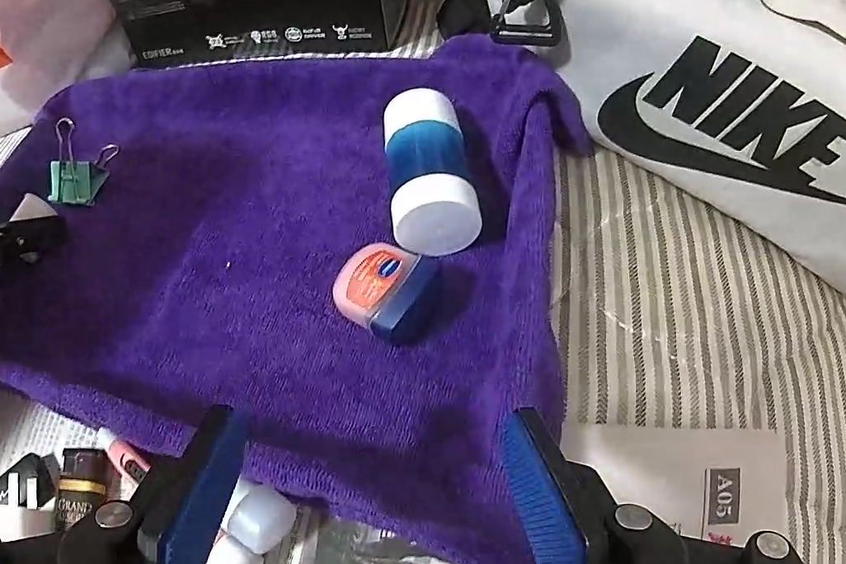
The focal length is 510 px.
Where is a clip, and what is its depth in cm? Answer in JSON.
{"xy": [75, 183], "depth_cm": 27.1}
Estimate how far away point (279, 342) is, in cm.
20.5
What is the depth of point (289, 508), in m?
0.157
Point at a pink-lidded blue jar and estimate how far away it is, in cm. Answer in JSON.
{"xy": [384, 286], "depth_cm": 18.8}
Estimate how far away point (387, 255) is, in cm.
19.8
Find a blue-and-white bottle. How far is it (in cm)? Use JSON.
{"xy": [430, 171], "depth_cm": 19.9}
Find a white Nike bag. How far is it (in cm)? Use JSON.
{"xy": [735, 14], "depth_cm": 13.9}
